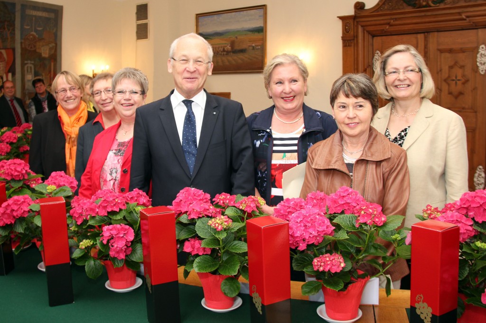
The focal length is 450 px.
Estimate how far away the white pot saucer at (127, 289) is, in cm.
177.1
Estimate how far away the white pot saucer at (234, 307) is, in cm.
159.6
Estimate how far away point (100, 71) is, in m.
9.953
